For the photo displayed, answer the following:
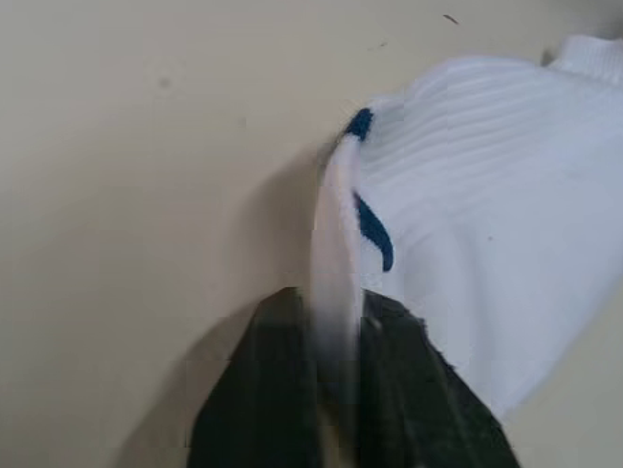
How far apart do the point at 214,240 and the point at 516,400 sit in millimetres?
67

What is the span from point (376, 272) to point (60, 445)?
6.3 cm

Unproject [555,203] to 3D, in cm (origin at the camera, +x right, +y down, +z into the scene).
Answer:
(6.2, -0.8, 14.1)

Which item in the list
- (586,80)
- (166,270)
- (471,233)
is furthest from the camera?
(586,80)

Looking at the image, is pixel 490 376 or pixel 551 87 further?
pixel 551 87

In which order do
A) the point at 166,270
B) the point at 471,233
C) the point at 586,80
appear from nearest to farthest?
the point at 166,270
the point at 471,233
the point at 586,80

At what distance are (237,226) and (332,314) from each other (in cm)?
2.9

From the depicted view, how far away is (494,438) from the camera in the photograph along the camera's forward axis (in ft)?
0.216

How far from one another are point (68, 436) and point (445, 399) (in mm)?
56

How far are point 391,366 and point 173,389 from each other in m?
0.039

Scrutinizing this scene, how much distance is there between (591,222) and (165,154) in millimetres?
109

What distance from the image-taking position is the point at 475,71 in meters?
0.141

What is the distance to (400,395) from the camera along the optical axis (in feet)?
0.221

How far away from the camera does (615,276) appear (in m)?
0.141

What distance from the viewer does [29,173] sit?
0.095 m

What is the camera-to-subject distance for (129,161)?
105 mm

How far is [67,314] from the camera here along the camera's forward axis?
8.7 cm

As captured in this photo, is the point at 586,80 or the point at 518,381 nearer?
the point at 518,381

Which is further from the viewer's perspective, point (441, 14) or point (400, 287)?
point (441, 14)

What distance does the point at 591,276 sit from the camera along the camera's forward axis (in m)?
0.135

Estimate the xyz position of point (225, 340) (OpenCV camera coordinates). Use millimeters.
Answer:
(-16, 19, 95)

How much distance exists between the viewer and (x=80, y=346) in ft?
0.280

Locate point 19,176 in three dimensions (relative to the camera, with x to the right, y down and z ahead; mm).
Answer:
(-53, -11, 94)
